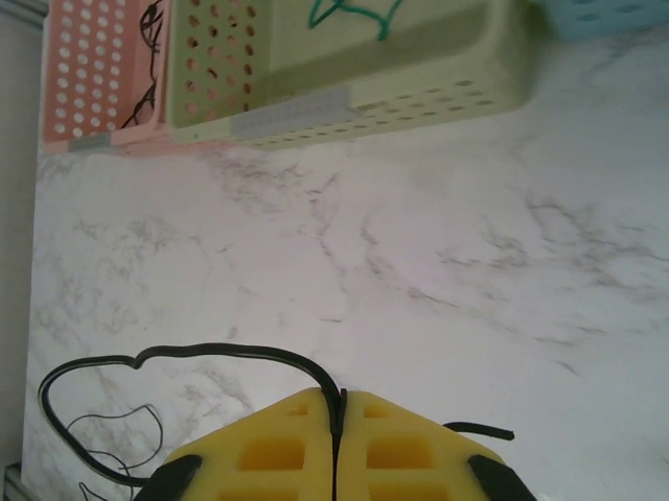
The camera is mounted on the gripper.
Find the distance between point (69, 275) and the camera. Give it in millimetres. 536 millimetres
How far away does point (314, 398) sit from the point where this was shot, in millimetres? 84 millimetres
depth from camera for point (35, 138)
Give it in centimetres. 66.4 centimetres
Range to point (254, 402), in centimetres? 32.5 centimetres
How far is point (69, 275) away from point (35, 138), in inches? 11.3 inches
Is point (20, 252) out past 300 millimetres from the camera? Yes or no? yes
